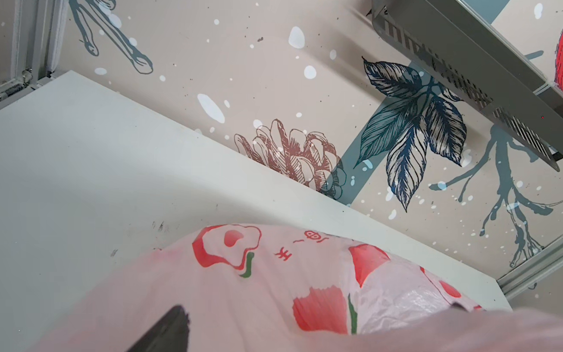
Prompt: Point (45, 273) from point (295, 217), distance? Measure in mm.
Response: 349

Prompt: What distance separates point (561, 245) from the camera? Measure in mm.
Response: 711

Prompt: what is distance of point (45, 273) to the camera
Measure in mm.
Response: 325

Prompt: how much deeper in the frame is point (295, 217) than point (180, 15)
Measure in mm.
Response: 79

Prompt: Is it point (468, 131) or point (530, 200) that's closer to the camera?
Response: point (468, 131)

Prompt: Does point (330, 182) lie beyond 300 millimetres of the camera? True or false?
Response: True

